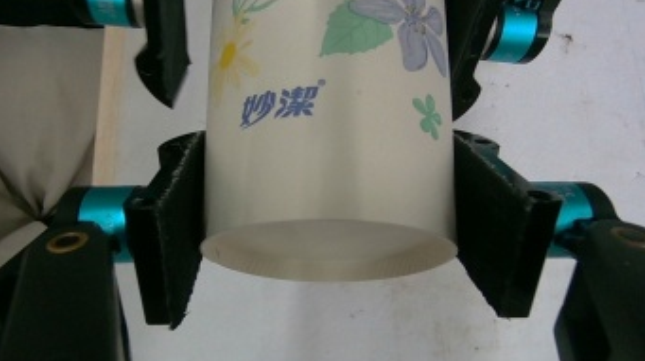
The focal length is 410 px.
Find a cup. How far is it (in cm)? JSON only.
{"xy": [331, 210], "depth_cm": 6.9}
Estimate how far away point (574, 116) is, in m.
0.232
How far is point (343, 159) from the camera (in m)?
0.071
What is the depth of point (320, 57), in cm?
7.4
